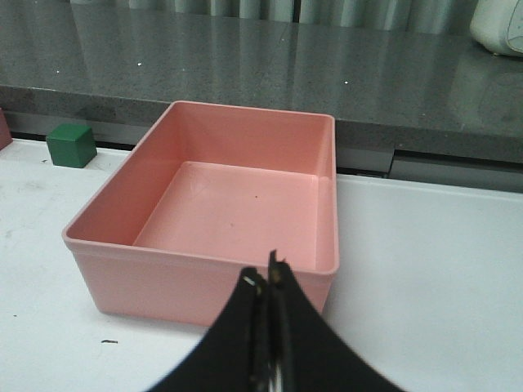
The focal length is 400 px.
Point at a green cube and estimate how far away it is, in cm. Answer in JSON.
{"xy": [71, 146], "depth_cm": 60.1}
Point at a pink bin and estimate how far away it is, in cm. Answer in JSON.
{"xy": [224, 185], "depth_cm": 59.2}
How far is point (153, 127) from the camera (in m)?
0.522
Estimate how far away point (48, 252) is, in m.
0.470
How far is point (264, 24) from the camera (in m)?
1.081
